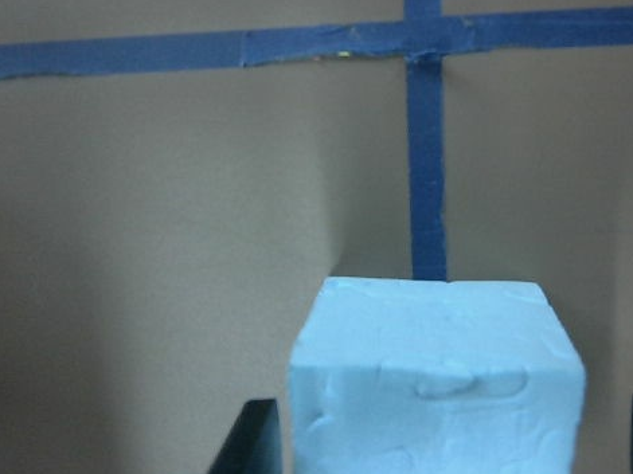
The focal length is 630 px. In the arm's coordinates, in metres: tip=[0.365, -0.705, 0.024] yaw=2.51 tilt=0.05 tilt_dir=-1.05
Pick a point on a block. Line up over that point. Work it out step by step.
Block: pixel (437, 390)
Going straight down, the gripper lands at: (451, 414)
Offset right in the image ≈ -0.004 m
Offset up in the image ≈ 0.022 m
Image right, in the arm's axes = (cos(yaw), sin(yaw)) = (cos(2.51), sin(2.51)) = (-0.807, 0.590)
Image up, in the arm's axes = (-sin(yaw), cos(yaw)) = (-0.590, -0.807)
Move = offset right · image right + offset up · image up = -0.004 · (-0.807, 0.590) + 0.022 · (-0.590, -0.807) = (-0.010, -0.020) m
Goal = tip + move = (0.365, -0.705) + (-0.010, -0.020) = (0.355, -0.725) m
Distance to move = √((-0.010)² + (-0.020)²) = 0.022 m
Lined up before the move (within 0.02 m)? 0.022 ≥ 0.02, so no
